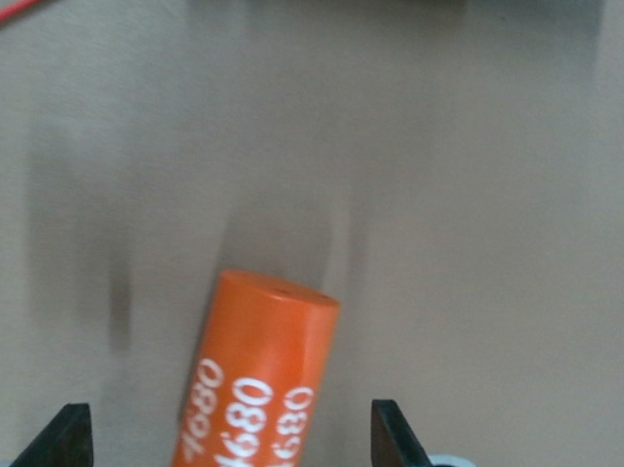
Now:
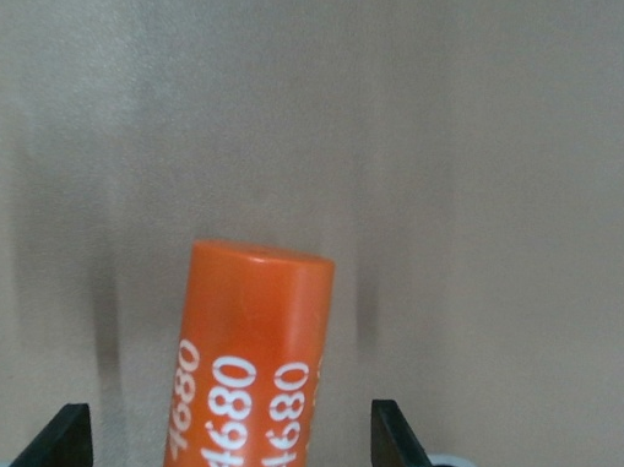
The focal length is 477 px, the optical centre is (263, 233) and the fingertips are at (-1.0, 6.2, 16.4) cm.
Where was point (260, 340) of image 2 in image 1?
[276, 367]
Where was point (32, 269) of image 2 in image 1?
[46, 266]
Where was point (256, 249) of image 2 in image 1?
[276, 287]
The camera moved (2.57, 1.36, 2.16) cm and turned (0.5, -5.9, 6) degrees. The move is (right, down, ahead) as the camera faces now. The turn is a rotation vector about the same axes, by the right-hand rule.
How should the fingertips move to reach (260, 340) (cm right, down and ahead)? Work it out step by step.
In image 1: (276, 367)
Lens distortion: small
Corrected for the turn = (276, 367) rotated by (-0.5, 5.9, -6) degrees = (340, 368)
Parallax in x = 340 − 260 = 80 px
Pixels from centre = 340 − 263 = 77 px
Depth = (focal length × move right − pixels from centre × move ahead) ÷ parallax = (477 × 2.57 − 77 × 2.16) ÷ 80 = (1225.89 − 166.32) ÷ 80 = 1059.57 ÷ 80 = 13.2 cm
Right of the camera = (x − centre x) × depth ÷ focal length = (260 − 263) × 13.2 ÷ 477 = -0.1 cm
Down from the camera = (y − centre y) × depth ÷ focal length = (340 − 233) × 13.2 ÷ 477 = 3.0 cm
From the fingertips = (right, down, depth) − fingertips = (-0.1, 3.0, 13.2) − (-1.0, 6.2, 16.4) = (0.9, -3.2, -3.2) cm
Between the fingers? no
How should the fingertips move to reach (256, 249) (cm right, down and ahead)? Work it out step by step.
In image 1: (276, 287)
Lens distortion: small
Corrected for the turn = (276, 287) rotated by (-0.5, 5.9, -6) degrees = (331, 287)
Parallax in x = 331 − 256 = 75 px
Pixels from centre = 331 − 263 = 68 px
Depth = (focal length × move right − pixels from centre × move ahead) ÷ parallax = (477 × 2.57 − 68 × 2.16) ÷ 75 = (1225.89 − 146.88) ÷ 75 = 1079.01 ÷ 75 = 14.4 cm
Right of the camera = (x − centre x) × depth ÷ focal length = (256 − 263) × 14.4 ÷ 477 = -0.2 cm
Down from the camera = (y − centre y) × depth ÷ focal length = (249 − 233) × 14.4 ÷ 477 = 0.5 cm
From the fingertips = (right, down, depth) − fingertips = (-0.2, 0.5, 14.4) − (-1.0, 6.2, 16.4) = (0.8, -5.7, -2.0) cm
Between the fingers? no
